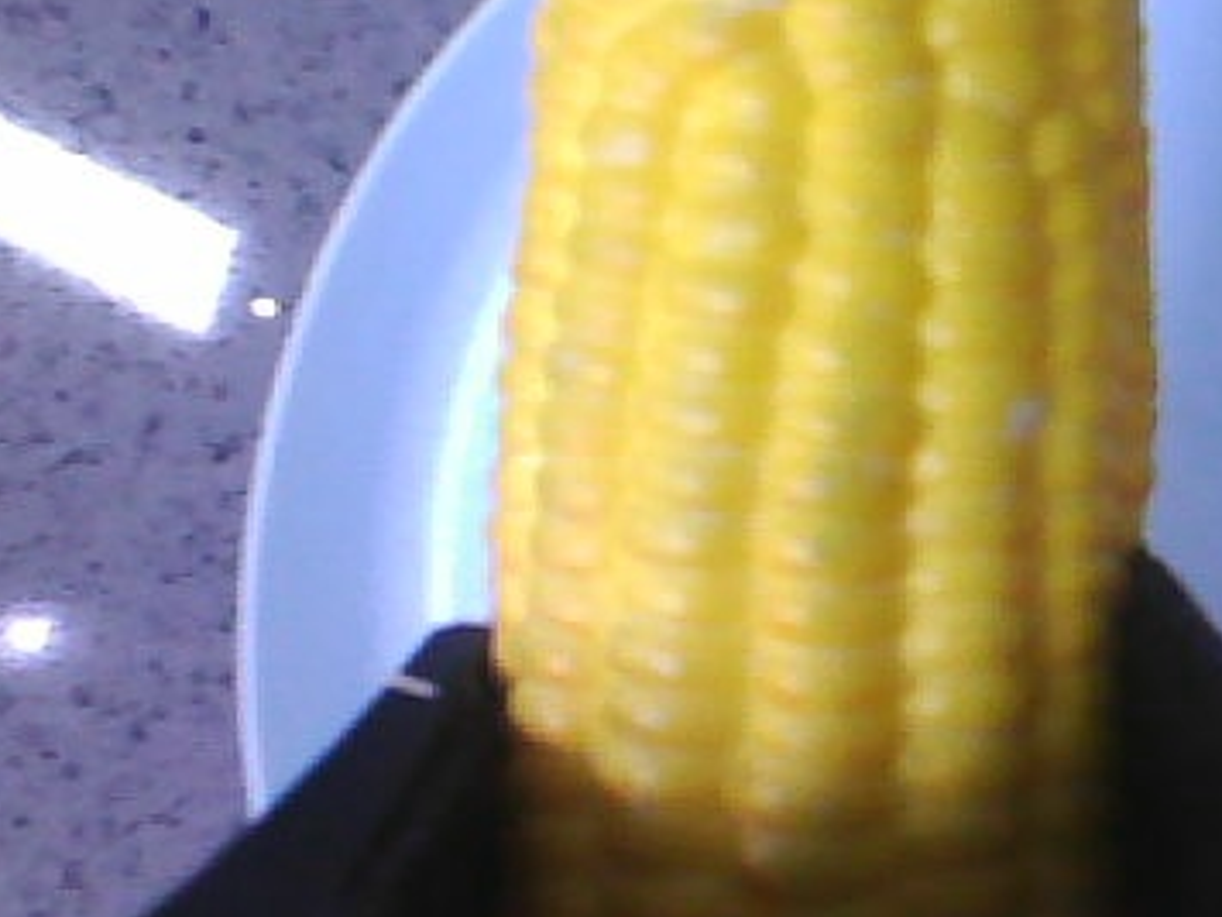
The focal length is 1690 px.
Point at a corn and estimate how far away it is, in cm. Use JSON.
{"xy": [832, 386], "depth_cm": 9.4}
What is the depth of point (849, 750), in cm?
9.1
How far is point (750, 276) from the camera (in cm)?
9.6
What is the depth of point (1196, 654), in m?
0.10
